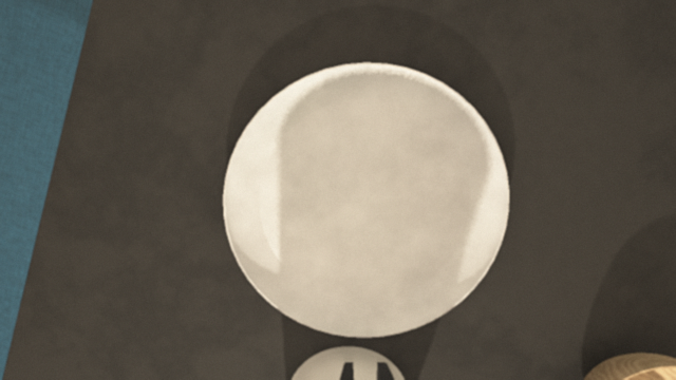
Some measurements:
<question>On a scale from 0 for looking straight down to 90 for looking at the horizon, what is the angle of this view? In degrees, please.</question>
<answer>around 14°</answer>
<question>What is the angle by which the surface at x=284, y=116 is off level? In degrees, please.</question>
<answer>around 24°</answer>
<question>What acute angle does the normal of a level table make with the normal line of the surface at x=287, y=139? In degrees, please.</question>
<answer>around 1°</answer>
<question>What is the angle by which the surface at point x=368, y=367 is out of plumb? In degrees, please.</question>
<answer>around 7°</answer>
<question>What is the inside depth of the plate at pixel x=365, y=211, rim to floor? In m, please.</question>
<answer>around 0.013 m</answer>
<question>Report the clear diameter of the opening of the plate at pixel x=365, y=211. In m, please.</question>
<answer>around 0.190 m</answer>
